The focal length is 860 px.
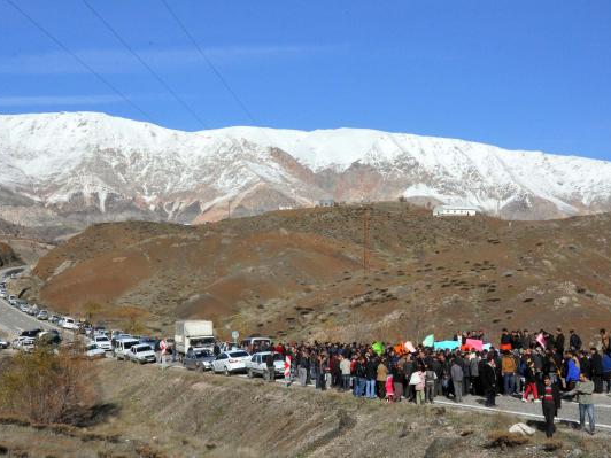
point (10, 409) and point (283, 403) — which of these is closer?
point (283, 403)

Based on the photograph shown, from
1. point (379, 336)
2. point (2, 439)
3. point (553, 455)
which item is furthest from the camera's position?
point (379, 336)

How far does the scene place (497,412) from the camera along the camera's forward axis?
26033 mm

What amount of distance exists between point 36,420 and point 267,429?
1549 centimetres

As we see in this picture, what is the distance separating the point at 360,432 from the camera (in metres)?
29.1

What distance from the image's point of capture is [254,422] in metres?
36.3

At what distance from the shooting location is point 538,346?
3280cm

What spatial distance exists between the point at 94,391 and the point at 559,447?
39951 mm

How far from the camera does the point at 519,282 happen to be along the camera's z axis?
242 feet

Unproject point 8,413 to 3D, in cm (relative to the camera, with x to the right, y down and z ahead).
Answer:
(-1534, 956, 4439)

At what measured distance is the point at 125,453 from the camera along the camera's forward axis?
2934 centimetres

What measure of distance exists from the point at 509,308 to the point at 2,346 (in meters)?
45.4

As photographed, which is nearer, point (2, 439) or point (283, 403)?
point (2, 439)

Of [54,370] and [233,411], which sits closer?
[233,411]

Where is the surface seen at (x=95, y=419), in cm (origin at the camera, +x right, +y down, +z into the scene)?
(-1171, 1066, 4807)

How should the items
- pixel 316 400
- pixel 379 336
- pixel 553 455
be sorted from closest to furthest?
pixel 553 455
pixel 316 400
pixel 379 336

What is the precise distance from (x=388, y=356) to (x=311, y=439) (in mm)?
4238

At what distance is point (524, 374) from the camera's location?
30094 mm

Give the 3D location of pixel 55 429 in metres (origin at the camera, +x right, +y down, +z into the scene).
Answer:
(-10.36, 8.34, 35.65)

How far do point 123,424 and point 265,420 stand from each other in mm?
12959

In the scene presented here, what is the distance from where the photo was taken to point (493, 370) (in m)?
27.8

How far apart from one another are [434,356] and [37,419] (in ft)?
80.4

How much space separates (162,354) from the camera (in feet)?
193
